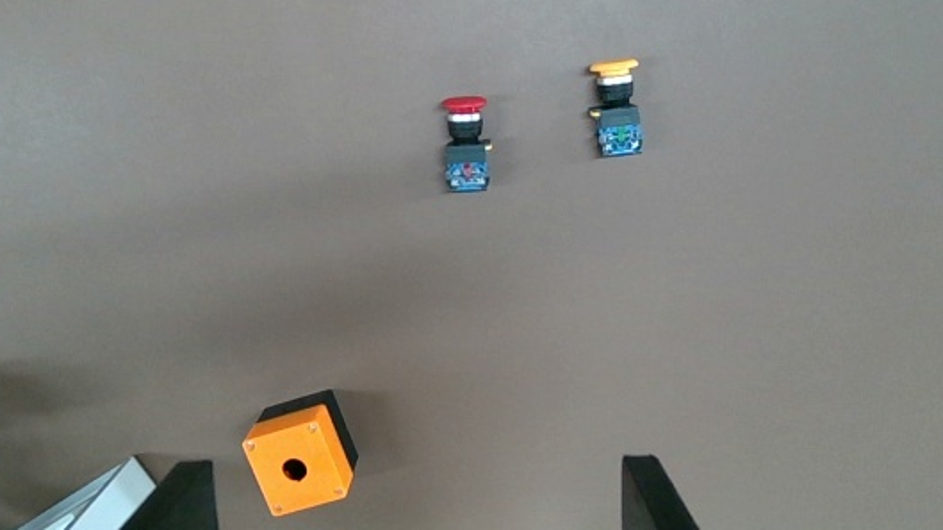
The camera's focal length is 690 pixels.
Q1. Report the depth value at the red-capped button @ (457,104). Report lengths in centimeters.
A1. 57.1 cm.

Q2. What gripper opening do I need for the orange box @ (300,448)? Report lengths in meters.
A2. 0.086 m.

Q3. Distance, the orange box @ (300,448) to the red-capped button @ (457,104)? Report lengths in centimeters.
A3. 32.4 cm.

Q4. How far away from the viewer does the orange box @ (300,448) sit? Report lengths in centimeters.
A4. 59.6 cm.

